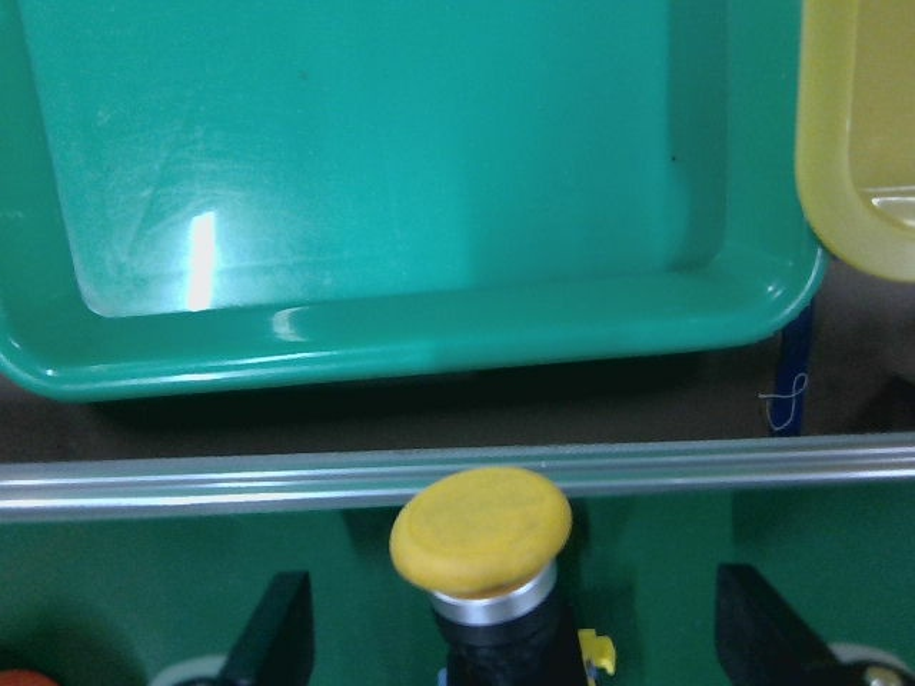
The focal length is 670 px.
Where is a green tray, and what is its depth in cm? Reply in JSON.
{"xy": [280, 192], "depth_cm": 20.8}
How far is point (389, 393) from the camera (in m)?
0.23
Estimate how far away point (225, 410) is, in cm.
22.7
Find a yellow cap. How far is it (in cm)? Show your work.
Location: (478, 535)
Edges: (392, 532), (569, 532)
Span in pixels = 569 - 392 = 177 px
Real span ~ 3.8 cm
Distance = focal length * real span / span in pixels = 670 * 3.8 / 177 = 14.4 cm
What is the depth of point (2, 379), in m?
0.22
